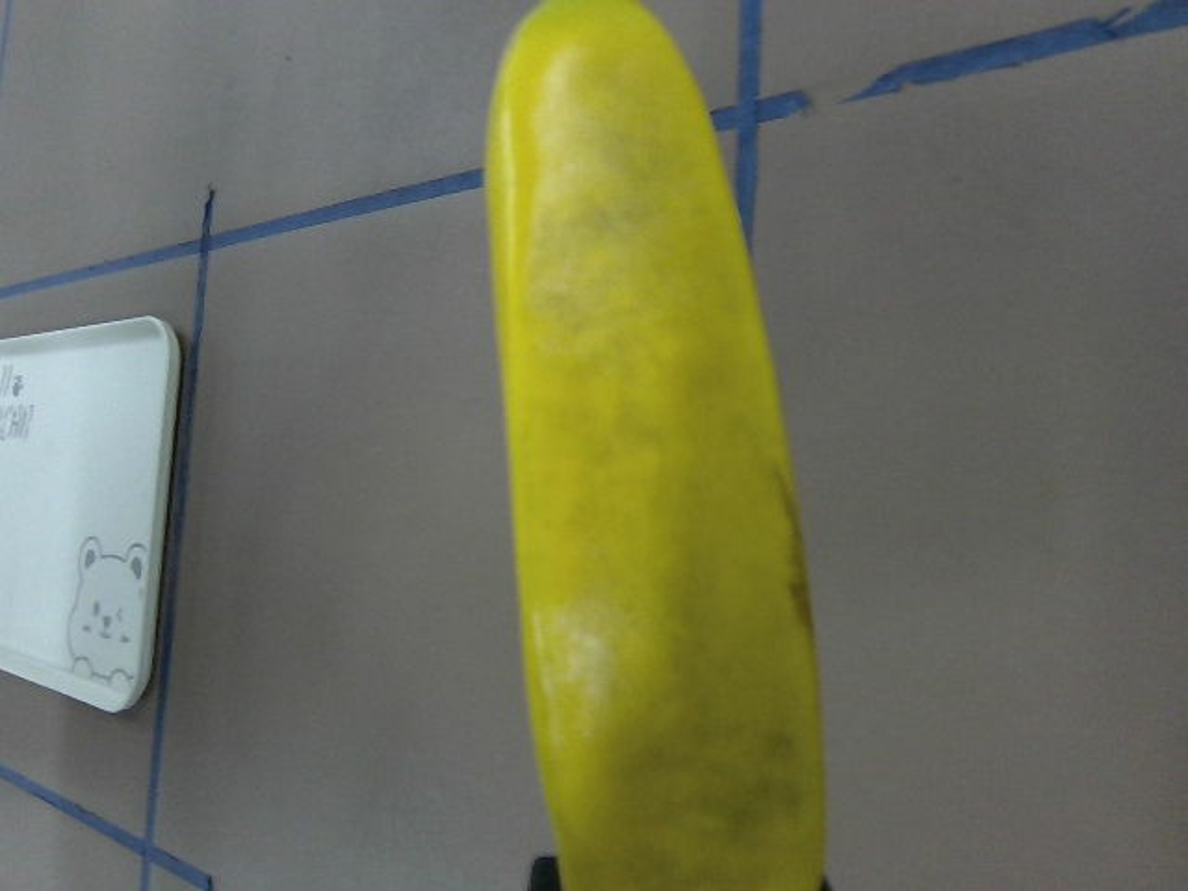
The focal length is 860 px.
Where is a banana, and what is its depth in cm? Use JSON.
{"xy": [665, 622], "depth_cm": 11.0}
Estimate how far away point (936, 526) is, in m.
0.295
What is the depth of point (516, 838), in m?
0.384
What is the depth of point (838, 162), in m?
0.327
